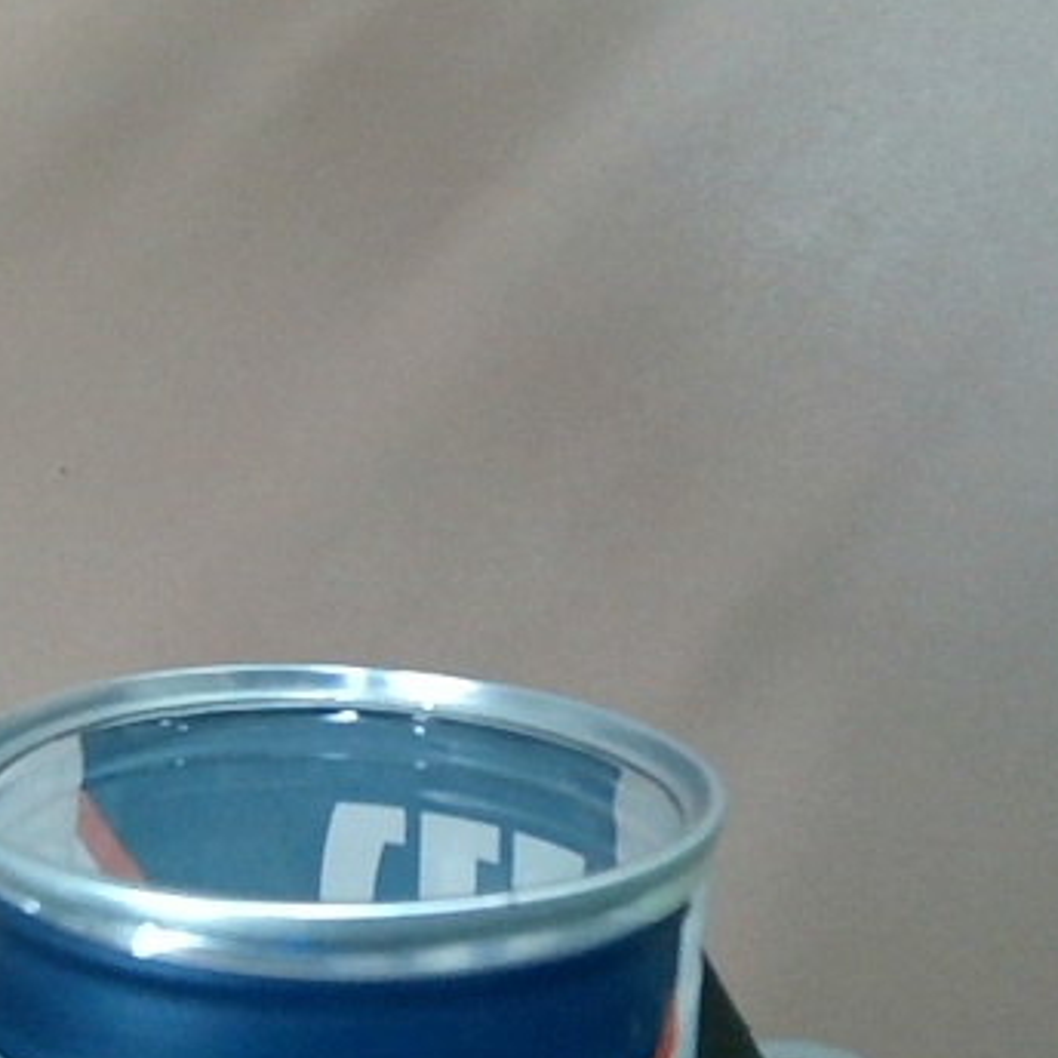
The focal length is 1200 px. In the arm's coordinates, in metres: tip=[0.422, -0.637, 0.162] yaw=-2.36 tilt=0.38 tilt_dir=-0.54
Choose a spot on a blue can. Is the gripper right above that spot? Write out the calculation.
Blue can: at (321, 1025)
Spot straight below the gripper: (343, 995)
Gap right in the image ≈ 0.011 m
Gap up in the image ≈ 0.004 m
Image right, in the arm's axes = (cos(yaw), sin(yaw)) = (cos(-2.36), sin(-2.36)) = (-0.710, -0.704)
Image up, in the arm's axes = (-sin(yaw), cos(yaw)) = (0.704, -0.710)
Move = gap right × image right + gap up × image up = 0.011 × (-0.710, -0.704) + 0.004 × (0.704, -0.710) = (-0.005, -0.011) m
New position = tip + move = (0.422, -0.637) + (-0.005, -0.011) = (0.417, -0.648) m
Distance to move = √((-0.005)² + (-0.011)²) = 0.012 m
Lined up (within 0.02 m)? 0.012 < 0.02, so yes
